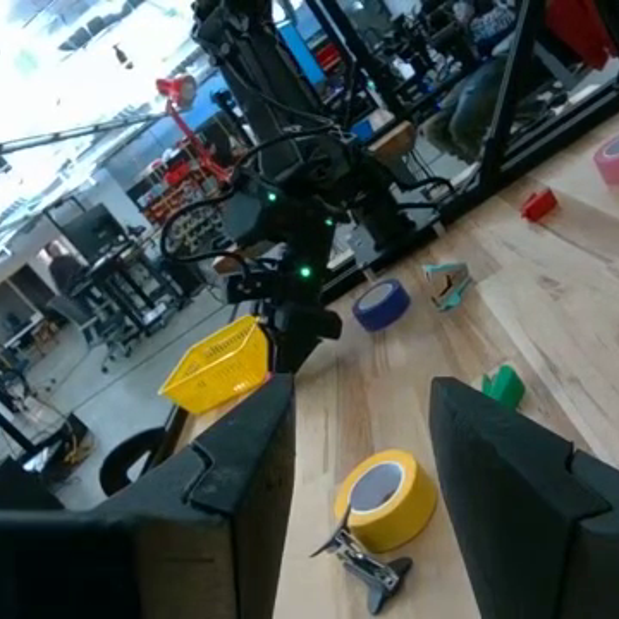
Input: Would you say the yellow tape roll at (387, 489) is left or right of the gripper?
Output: Right.
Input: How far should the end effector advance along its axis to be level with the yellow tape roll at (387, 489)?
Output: 19.5 centimetres.
